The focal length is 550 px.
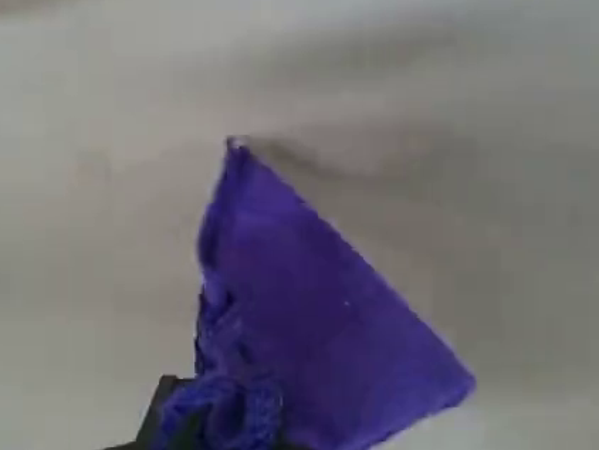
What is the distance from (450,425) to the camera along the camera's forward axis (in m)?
0.46

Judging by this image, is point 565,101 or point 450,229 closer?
point 565,101

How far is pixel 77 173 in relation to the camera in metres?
0.41

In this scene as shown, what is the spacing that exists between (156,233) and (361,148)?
16.9 cm

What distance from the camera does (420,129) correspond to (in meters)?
0.36

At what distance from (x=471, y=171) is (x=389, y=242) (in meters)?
0.07

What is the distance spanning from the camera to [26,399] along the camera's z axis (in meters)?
0.52

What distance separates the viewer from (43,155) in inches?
15.89

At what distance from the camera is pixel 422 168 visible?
14.54 inches

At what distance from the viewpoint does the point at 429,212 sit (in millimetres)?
382

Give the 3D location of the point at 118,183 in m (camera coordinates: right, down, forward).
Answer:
(-0.137, -0.031, 0.405)

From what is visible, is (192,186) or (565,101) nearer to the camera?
(565,101)

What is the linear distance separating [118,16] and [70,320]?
264mm

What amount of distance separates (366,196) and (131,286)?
0.21 m

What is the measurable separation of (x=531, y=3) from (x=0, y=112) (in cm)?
36.3

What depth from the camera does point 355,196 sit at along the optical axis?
0.38 m

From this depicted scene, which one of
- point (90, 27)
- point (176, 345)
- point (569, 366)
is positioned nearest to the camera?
point (90, 27)

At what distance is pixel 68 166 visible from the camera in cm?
40.5

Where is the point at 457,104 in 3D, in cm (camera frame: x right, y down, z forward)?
(9.7, -7.5, 34.9)

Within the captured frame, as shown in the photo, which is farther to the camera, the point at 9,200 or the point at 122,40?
the point at 9,200

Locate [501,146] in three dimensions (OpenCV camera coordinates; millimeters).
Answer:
(127, -49, 357)

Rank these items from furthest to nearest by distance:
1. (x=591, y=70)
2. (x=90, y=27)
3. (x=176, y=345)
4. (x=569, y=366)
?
(x=176, y=345) > (x=569, y=366) > (x=90, y=27) > (x=591, y=70)

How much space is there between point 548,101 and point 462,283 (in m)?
0.14
